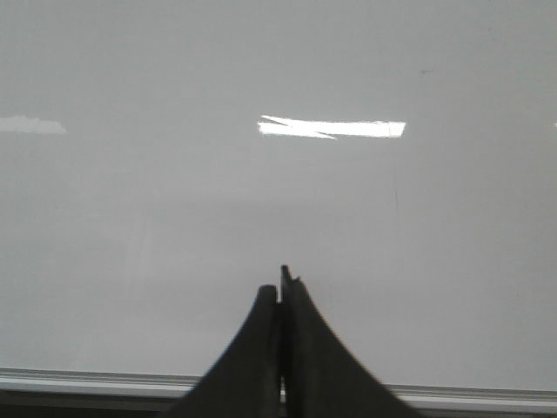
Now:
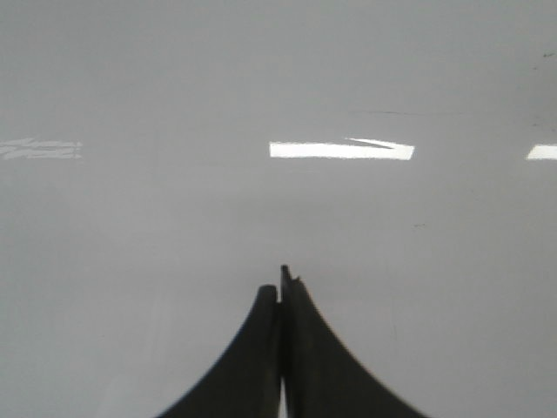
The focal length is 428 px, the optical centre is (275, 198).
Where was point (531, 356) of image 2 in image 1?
[554, 224]
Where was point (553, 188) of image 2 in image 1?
out of view
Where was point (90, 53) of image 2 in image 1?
out of view
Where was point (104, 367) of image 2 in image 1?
[58, 248]
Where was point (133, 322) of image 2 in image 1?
[91, 194]
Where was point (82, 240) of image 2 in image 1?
[28, 96]
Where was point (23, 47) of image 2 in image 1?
out of view
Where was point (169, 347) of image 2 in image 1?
[134, 224]
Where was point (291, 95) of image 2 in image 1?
out of view
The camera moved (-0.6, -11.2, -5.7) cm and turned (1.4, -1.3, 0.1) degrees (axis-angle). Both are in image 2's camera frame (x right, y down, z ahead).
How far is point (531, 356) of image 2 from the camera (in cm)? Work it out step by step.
In image 1: (554, 224)
Lens distortion: small
With the camera's turn undone = (554, 224) rotated by (-1.4, 1.3, -0.1) degrees = (569, 234)
Disparity in y = 234 - 356 = -122 px
Pixels from centre = 234 - 198 = 36 px
Depth = (focal length * move down - pixels from centre * move ahead) / disparity = (428 * (-11.2) - 36 * (-5.7)) / (-122) = (-4793.6 - (-205.2)) / (-122) = -4588.4 / (-122) = 37.6 cm
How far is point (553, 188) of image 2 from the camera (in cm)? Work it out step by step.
In image 1: out of view, so can't triangulate
Depth ~ 36.9 cm
